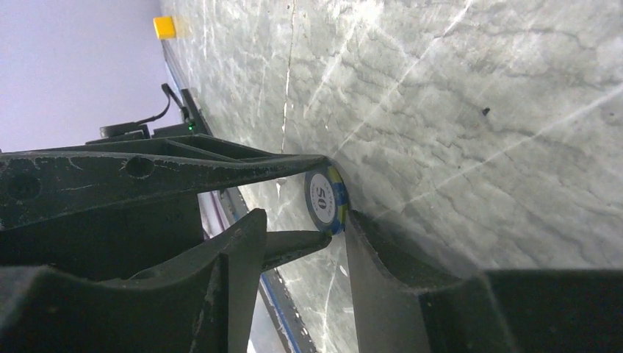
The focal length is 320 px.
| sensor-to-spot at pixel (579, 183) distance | 6.5cm. |
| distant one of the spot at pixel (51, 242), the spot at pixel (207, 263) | The spot at pixel (51, 242). |
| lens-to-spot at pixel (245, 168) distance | 13.7cm. |
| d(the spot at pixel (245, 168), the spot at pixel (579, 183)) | 11.2cm. |
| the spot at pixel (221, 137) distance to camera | 38.6cm. |
